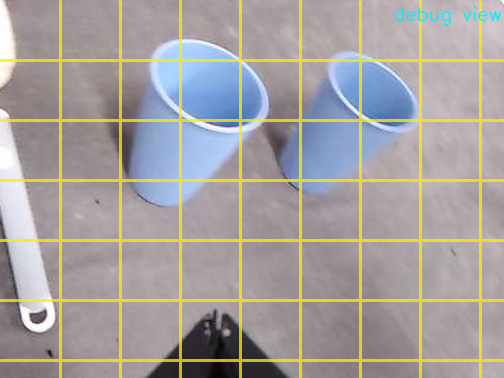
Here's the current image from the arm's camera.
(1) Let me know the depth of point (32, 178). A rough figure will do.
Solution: Approximately 39 centimetres.
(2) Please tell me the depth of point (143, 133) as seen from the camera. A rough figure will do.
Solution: Approximately 38 centimetres.
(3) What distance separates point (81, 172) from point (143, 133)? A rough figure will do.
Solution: Approximately 7 centimetres.
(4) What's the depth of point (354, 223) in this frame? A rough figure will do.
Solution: Approximately 51 centimetres.
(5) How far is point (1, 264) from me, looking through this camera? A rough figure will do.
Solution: Approximately 34 centimetres.
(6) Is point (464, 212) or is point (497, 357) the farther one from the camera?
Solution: Point (464, 212).
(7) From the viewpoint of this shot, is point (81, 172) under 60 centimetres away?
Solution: Yes.
